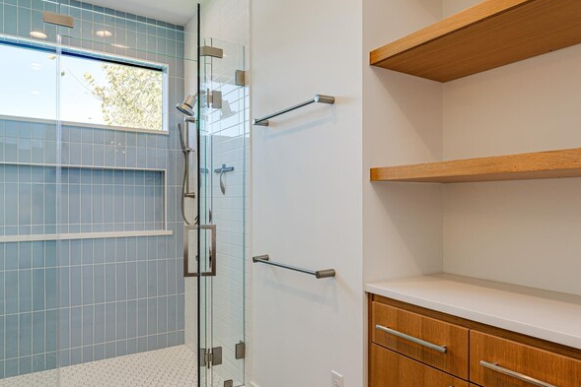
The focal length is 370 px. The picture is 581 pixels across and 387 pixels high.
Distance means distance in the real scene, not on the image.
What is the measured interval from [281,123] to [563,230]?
47.0 inches

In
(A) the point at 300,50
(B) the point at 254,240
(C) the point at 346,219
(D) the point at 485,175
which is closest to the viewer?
(D) the point at 485,175

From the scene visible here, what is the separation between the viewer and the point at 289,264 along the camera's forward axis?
5.69 ft

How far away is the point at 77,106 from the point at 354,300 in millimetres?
2008

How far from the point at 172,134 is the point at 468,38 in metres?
1.80

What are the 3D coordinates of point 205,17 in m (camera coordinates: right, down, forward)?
(-0.65, -1.34, 2.80)

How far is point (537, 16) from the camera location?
3.23ft

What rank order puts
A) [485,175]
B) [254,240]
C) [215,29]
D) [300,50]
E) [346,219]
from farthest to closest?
[215,29] → [254,240] → [300,50] → [346,219] → [485,175]

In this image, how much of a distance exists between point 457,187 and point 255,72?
1.22 metres

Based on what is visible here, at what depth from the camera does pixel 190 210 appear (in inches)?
89.1

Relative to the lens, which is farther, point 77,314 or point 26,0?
point 77,314

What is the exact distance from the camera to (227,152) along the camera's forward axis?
212 centimetres

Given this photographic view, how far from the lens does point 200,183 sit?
6.81ft

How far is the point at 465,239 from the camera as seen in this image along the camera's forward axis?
144 cm

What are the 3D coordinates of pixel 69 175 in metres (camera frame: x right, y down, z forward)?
(-1.36, -0.11, 2.23)

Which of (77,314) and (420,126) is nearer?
(420,126)

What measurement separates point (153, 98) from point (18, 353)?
158cm

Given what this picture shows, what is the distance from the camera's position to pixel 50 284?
1.89 m

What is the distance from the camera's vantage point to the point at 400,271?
1405 millimetres

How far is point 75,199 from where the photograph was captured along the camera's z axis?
7.45 feet

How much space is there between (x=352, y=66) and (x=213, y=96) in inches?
37.3

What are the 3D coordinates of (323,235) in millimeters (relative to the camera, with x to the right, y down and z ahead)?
(135, 177, 1528)

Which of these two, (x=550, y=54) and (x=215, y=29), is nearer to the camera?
(x=550, y=54)
